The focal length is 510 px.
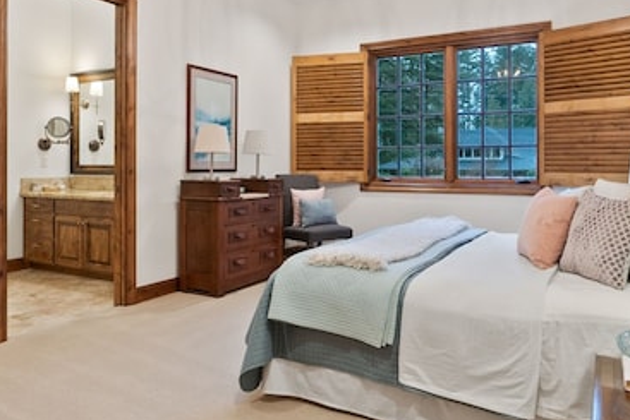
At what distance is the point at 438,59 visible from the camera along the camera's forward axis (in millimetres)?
5156

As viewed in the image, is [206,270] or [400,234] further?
[206,270]

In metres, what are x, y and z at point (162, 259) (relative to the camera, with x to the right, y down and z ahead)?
(-1.24, 0.39, 4.23)

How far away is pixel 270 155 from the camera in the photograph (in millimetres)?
5437

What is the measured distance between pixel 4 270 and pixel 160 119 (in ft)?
5.25

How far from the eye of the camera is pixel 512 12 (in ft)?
15.1

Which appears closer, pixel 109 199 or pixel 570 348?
pixel 570 348

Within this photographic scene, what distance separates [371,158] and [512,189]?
1.48m

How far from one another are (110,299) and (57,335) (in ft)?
3.07

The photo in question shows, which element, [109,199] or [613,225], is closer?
[613,225]

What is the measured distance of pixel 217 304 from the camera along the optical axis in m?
4.00

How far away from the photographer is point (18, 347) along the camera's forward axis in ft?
10.1

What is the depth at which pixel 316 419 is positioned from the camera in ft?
7.42

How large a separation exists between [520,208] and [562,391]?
123 inches

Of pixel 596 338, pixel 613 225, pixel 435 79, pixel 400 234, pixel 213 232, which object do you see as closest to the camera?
pixel 596 338

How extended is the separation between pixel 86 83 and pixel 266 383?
4453 millimetres

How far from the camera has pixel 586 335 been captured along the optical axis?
71.4 inches

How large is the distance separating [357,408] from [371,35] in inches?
163

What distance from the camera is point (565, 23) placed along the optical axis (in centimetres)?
440

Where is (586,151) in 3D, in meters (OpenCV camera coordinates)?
(2.19, -0.48, 4.06)

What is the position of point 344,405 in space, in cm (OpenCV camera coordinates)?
(13, 84, 230)

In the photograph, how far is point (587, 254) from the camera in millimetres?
2170

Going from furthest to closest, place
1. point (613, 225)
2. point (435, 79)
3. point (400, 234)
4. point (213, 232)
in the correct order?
point (435, 79)
point (213, 232)
point (400, 234)
point (613, 225)
